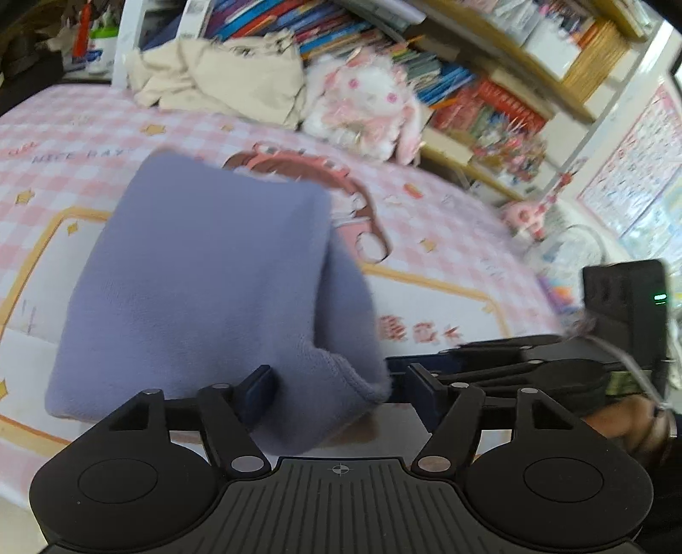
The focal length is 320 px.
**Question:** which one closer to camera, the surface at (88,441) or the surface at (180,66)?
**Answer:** the surface at (88,441)

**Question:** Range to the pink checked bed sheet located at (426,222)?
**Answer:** ~44.2 cm

